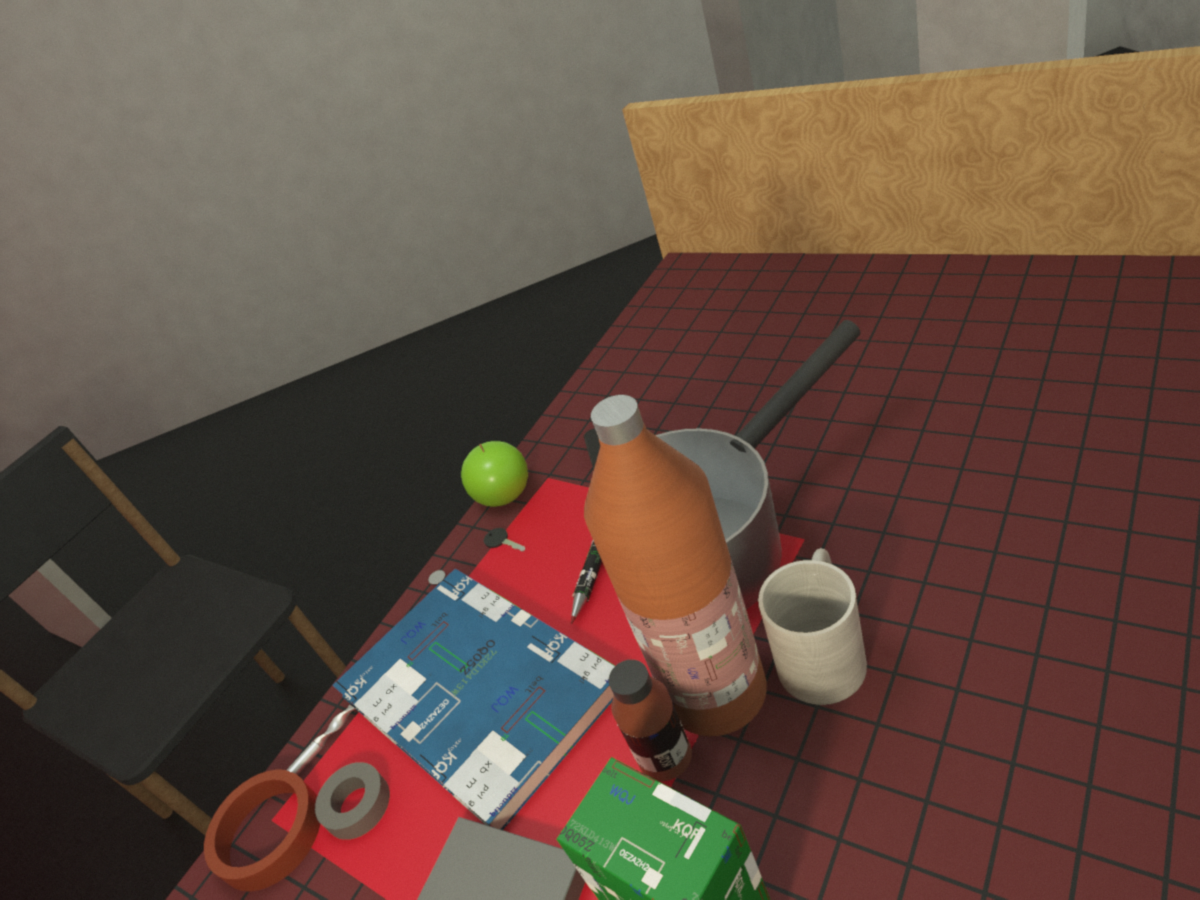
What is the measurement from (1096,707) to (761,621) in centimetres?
26.2

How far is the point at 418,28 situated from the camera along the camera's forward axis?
2818 millimetres

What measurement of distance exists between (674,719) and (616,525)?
0.620 ft

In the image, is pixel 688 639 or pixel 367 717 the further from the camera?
pixel 367 717

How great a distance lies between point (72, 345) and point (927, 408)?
10.341ft

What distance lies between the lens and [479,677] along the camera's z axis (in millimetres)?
793

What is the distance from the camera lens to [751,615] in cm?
78.3

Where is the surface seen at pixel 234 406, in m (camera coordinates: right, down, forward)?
(-1.425, -0.170, 3.395)

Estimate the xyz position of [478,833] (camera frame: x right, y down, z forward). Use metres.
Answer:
(-0.094, 0.297, 0.675)

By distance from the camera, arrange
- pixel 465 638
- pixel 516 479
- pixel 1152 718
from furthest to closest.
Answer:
pixel 516 479 → pixel 465 638 → pixel 1152 718

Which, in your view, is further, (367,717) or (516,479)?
(516,479)

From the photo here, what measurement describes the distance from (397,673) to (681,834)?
1.326 ft

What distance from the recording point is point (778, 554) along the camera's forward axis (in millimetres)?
808

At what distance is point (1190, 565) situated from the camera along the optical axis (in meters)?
0.696

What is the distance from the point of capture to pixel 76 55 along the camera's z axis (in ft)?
8.611

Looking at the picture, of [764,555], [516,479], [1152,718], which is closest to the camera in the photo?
[1152,718]

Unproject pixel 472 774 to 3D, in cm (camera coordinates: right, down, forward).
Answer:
(-10.5, 26.8, 72.0)

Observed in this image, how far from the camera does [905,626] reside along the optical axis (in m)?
0.730

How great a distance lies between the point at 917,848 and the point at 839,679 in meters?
0.128

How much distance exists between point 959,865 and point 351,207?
2.972 m

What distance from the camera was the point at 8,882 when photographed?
1999 millimetres

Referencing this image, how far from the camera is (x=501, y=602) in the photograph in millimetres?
855
